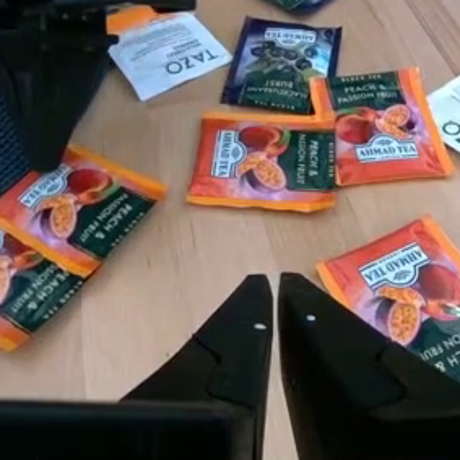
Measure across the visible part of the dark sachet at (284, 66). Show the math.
Real size ~ 6.3 cm
Opposite edges: (234, 58), (334, 74)
Size in the image = sqrt((334 - 234)**2 + (74 - 58)**2) = 101 px
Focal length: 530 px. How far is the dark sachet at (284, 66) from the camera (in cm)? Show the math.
Distance from the camera = focal length * real size / size in the image = 530 * 6.3 / 101 = 33.1 cm
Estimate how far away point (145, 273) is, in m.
0.254
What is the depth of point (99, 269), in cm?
25.6
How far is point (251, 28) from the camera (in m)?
0.346
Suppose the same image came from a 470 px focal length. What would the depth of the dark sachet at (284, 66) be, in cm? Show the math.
Distance from the camera = focal length * real size / size in the image = 470 * 6.3 / 101 = 29.3 cm
